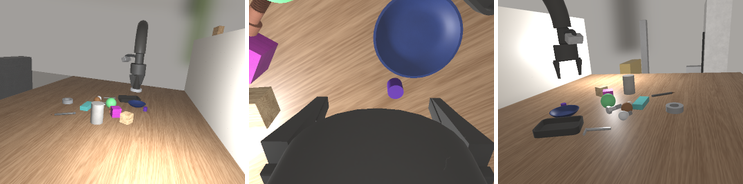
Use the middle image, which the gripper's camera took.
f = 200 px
The camera is separated from the cap at <395, 88> by 0.261 meters.
Seen from the camera, the bowl at <418, 33> lies at a depth of 0.240 meters.
Looking through the camera, the point at <455, 47> is about 0.232 meters away.
Of the bolt at <252, 17> and the point at <274, 114>, the one sitting further away is the point at <274, 114>.
